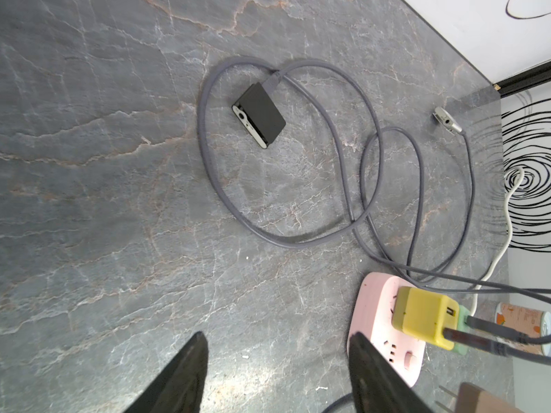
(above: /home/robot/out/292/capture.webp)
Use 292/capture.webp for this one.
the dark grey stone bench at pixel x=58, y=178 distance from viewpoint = 13.3 centimeters
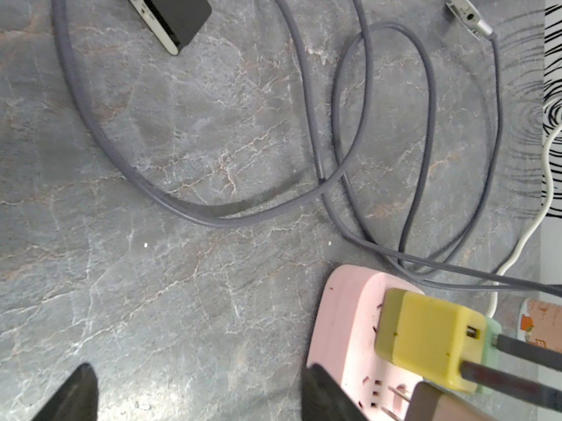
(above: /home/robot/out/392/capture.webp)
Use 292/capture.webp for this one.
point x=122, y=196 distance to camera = 14.8 centimeters
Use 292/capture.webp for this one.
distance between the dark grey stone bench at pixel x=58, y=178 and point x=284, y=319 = 18.2 centimeters
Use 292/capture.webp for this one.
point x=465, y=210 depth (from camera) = 39.9 centimeters
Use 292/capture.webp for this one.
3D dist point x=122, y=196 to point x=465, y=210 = 49.8 centimeters
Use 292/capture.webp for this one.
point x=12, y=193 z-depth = 12.3 centimeters
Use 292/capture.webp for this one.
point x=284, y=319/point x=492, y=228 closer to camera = Point x=284, y=319
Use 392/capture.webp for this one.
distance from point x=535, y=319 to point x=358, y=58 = 43.1 centimeters
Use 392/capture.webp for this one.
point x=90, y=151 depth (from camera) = 13.1 centimeters
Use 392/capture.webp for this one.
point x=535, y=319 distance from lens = 52.9 centimeters
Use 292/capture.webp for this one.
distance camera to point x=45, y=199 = 12.9 centimeters
